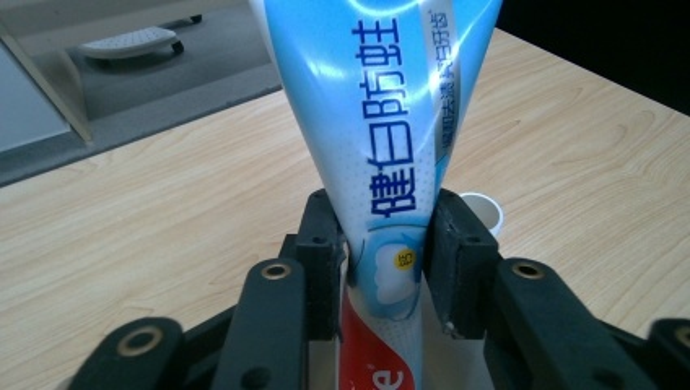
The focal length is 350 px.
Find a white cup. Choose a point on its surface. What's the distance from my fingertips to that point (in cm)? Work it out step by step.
Where the fingertips would meet: pixel (375, 218), depth ≈ 11.4 cm
White cup: pixel (487, 207), depth ≈ 15.1 cm
Forward = object depth − fingertip depth = 15.1 − 11.4 = 3.7 cm
Right of the fingertips ≈ 5.1 cm
Down from the fingertips ≈ -0.2 cm
Straight-line distance = √(forward² + right² + down²) = √(3.7² + 5.1² + (-0.2)²) = 6.3 cm
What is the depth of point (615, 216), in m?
0.262
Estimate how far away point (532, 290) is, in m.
0.063
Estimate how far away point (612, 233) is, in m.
0.253
